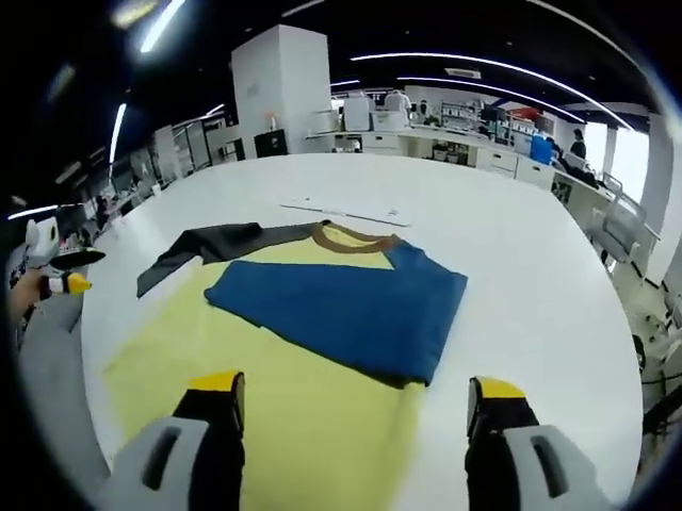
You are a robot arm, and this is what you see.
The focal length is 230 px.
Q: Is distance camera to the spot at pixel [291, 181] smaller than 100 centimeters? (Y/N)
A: Y
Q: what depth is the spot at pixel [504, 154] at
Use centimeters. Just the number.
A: 148.1
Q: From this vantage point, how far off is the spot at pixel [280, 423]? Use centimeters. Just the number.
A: 14.3
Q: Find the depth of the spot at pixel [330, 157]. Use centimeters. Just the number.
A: 90.0
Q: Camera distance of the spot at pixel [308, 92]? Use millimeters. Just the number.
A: 2225
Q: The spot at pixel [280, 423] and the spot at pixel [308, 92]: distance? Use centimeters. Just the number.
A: 331.6
